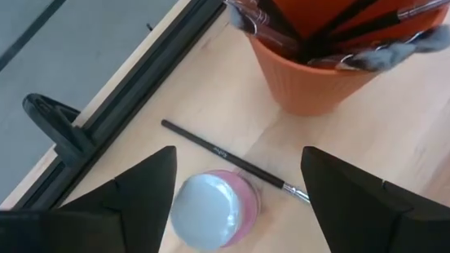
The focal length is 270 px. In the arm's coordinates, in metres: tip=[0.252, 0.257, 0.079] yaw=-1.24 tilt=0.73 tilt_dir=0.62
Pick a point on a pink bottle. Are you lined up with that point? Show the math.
Pink bottle: pixel (209, 220)
Going straight down, the gripper lands at: (265, 175)
Offset right in the image ≈ -0.012 m
Offset up in the image ≈ -0.025 m
Image right, in the arm's axes = (cos(yaw), sin(yaw)) = (cos(-1.24), sin(-1.24)) = (0.325, -0.946)
Image up, in the arm's axes = (-sin(yaw), cos(yaw)) = (0.946, 0.325)
Move = offset right * image right + offset up * image up = -0.012 * (0.325, -0.946) + (-0.025) * (0.946, 0.325) = (-0.028, 0.003) m
Goal = tip + move = (0.252, 0.257) + (-0.028, 0.003) = (0.224, 0.260) m
Length of the move = sqrt((-0.028)^2 + 0.003^2) = 0.028 m
Lined up (within 0.02 m)? 0.028 >= 0.02, so no
